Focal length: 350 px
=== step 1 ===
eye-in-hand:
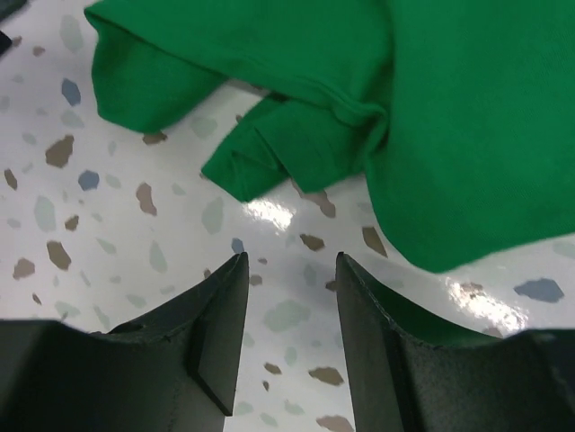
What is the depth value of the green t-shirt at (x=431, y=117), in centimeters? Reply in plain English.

Roughly 12.7 centimeters.

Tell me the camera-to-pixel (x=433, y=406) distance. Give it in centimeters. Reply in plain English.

Approximately 5.5 centimeters.

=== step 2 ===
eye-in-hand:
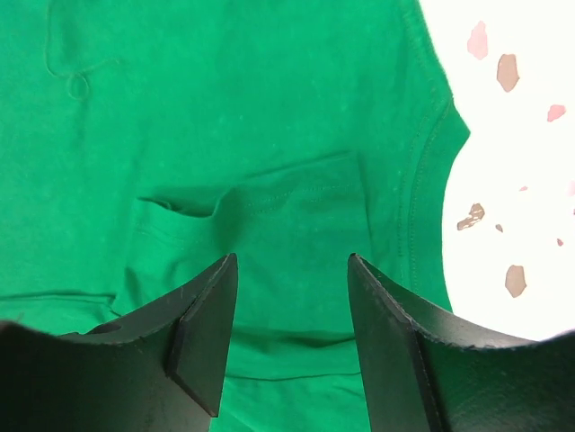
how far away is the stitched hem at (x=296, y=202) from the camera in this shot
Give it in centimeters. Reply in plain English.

That's 21.5 centimeters.

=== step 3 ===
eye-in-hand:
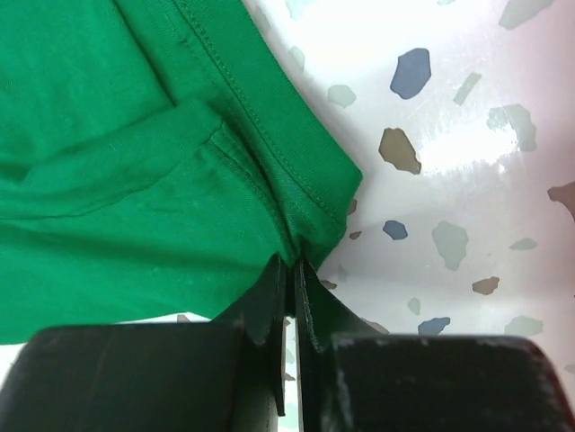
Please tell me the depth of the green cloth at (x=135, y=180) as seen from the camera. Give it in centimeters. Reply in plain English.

About 15.0 centimeters from the camera.

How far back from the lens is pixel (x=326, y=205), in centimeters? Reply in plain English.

Depth: 13.6 centimeters.

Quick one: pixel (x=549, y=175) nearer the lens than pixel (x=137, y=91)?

Yes.

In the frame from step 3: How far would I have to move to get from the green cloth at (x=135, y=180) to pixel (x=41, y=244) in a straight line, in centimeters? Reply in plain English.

Roughly 7.1 centimeters in a straight line.

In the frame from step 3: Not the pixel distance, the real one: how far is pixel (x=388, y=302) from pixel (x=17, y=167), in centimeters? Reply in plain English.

Close to 18.2 centimeters.

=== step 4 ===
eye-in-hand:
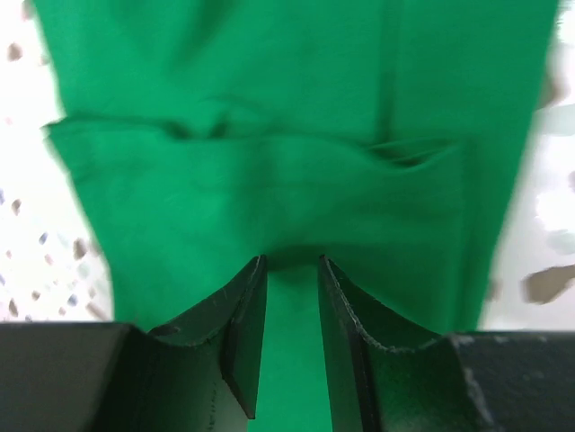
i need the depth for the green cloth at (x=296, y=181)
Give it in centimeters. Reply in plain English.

About 14.2 centimeters from the camera.

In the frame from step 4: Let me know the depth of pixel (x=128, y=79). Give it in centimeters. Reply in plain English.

16.5 centimeters or so.

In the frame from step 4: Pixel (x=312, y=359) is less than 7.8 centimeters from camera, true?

No.

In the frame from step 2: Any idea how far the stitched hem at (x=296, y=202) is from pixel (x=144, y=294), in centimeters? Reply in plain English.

12.3 centimeters

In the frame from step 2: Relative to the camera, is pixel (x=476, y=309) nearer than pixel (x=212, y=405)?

No.

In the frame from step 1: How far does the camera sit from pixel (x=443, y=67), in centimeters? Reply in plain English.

Roughly 12.4 centimeters.

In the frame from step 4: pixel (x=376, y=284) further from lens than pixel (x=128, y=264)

No.

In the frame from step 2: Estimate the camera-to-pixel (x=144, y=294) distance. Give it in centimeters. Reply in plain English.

The camera is 24.0 centimeters from pixel (x=144, y=294).

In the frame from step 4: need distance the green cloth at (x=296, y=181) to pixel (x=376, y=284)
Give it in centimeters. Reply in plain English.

Roughly 5.3 centimeters in a straight line.

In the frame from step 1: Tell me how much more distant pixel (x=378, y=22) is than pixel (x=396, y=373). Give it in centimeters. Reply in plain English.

Pixel (x=378, y=22) is farther by 6.8 centimeters.

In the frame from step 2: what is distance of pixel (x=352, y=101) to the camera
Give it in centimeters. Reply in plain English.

Somewhere near 20.1 centimeters.

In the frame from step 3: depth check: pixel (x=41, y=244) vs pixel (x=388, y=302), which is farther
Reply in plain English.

The farther one is pixel (x=41, y=244).

